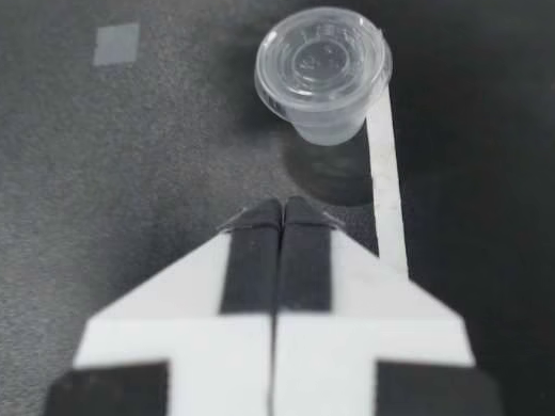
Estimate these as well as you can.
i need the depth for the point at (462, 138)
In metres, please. Approximately 0.245 metres.
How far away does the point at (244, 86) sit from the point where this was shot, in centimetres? The point at (244, 86) sits about 27.1 centimetres away.
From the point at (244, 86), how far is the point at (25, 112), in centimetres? Roughly 9.2 centimetres.
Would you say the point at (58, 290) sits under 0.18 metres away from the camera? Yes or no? no
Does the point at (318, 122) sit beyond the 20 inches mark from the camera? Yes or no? no
